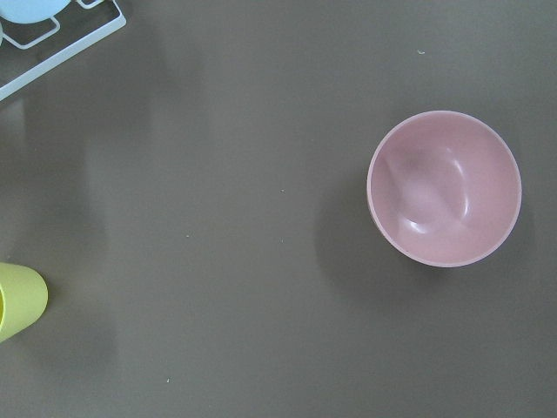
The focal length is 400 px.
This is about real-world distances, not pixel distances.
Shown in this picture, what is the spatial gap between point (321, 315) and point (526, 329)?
0.664ft

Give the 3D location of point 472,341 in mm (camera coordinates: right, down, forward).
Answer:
(186, 126, 390)

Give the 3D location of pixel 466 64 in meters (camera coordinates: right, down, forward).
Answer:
(0.193, -0.151, 0.416)

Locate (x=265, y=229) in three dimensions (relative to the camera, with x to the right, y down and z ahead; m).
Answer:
(-0.013, 0.017, 0.390)

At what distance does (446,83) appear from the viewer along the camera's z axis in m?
0.414

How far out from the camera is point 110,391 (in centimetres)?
37.0

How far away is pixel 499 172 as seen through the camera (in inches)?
14.46

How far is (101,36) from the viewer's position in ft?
1.305

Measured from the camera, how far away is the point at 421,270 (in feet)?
1.296

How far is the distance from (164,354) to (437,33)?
0.418 meters

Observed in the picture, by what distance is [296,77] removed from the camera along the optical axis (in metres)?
0.406

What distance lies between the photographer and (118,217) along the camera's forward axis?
1.261 ft

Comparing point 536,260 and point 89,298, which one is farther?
point 536,260

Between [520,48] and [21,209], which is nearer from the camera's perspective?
[21,209]

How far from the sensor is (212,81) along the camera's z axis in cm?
40.1

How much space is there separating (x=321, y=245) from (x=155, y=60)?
0.803 ft

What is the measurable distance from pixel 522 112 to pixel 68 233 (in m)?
0.466

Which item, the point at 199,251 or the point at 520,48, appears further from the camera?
the point at 520,48

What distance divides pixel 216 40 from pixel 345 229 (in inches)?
8.97

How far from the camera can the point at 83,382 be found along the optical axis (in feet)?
1.211

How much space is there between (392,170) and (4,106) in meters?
0.383
